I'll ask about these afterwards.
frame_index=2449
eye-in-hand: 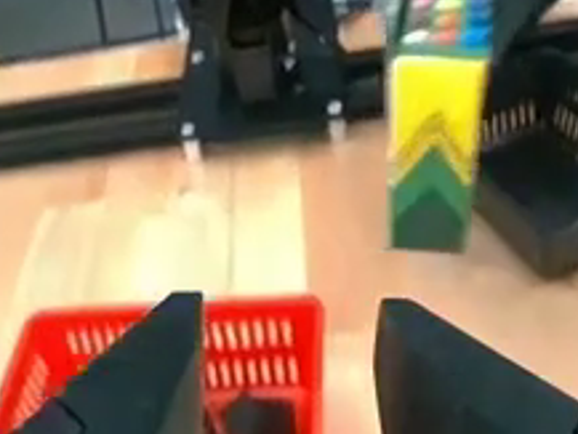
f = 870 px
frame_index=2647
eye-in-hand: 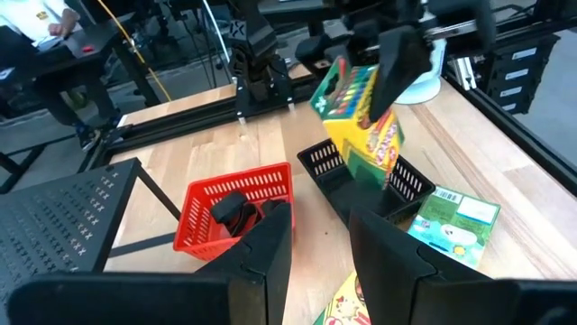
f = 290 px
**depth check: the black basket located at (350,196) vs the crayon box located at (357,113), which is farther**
black basket

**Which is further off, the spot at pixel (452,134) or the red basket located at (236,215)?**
spot at pixel (452,134)

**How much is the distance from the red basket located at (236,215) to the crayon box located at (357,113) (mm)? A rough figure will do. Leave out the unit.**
225

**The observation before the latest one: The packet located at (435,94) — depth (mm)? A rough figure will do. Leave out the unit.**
269

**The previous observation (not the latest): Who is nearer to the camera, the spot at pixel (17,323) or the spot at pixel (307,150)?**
spot at pixel (17,323)

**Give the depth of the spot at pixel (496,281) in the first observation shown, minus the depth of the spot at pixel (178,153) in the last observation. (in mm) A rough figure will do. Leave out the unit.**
-93

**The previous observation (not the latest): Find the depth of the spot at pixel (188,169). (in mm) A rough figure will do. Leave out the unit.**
612

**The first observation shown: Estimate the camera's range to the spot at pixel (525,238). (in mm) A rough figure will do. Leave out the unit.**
476

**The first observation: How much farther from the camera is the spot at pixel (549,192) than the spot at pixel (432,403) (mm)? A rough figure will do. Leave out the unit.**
451

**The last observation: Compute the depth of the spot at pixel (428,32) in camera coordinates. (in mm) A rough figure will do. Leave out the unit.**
251

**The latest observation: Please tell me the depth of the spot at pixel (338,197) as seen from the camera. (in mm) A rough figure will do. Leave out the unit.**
413

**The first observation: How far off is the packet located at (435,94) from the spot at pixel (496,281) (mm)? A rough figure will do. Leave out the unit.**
242

